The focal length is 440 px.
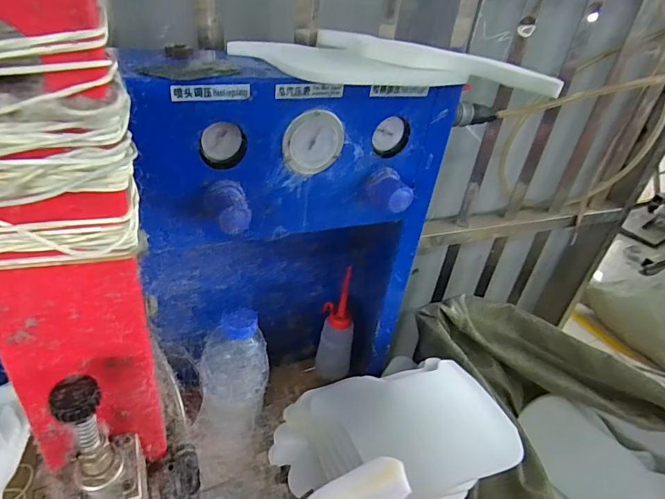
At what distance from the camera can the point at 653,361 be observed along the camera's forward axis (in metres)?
1.674

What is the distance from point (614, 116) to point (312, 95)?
0.615 meters

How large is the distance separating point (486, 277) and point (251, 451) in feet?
1.707

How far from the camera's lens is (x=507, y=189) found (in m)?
0.763

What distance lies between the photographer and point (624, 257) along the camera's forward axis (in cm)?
236.6

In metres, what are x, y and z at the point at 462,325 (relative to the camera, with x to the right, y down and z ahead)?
(0.181, 0.107, 0.639)

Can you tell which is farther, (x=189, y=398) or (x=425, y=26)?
(x=425, y=26)

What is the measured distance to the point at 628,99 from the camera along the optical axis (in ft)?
2.449

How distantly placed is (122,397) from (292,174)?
0.252 m

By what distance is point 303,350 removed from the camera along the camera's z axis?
0.672m

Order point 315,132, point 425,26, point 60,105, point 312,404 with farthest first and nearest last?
point 425,26 > point 312,404 > point 315,132 > point 60,105

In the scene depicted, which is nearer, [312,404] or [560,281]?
[312,404]

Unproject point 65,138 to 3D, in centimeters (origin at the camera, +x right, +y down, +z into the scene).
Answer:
(-8.4, -3.5, 12.9)

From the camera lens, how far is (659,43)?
692 mm

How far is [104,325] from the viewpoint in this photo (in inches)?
6.95

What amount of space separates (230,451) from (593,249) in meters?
0.801

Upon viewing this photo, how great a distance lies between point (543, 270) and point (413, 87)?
713 mm

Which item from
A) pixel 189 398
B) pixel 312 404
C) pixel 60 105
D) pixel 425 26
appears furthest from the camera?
pixel 425 26

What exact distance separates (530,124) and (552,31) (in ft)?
0.421

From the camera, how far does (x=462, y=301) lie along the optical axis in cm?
65.6

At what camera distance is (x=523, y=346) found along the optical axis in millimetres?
656

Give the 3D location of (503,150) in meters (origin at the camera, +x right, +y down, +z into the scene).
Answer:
(0.272, -0.160, 0.734)
